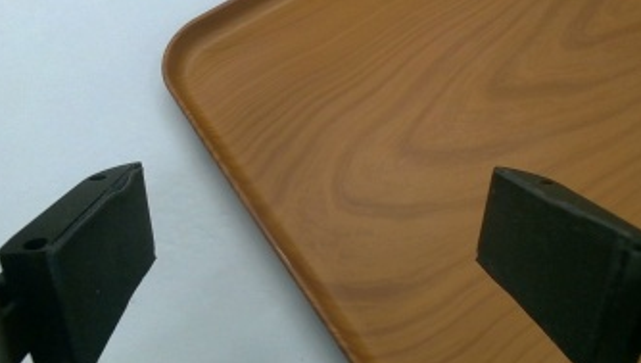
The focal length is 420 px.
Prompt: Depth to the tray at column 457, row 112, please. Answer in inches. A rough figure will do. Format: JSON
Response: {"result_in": 8}

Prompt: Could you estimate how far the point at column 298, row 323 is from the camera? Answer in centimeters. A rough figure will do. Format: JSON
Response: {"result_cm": 17}

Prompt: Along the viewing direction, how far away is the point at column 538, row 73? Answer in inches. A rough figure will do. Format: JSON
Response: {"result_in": 8}

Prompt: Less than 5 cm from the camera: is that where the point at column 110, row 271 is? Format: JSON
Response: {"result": false}

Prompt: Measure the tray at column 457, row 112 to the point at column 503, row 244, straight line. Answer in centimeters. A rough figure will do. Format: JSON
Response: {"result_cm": 12}

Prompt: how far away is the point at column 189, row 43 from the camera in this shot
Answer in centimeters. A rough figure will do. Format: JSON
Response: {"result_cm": 22}

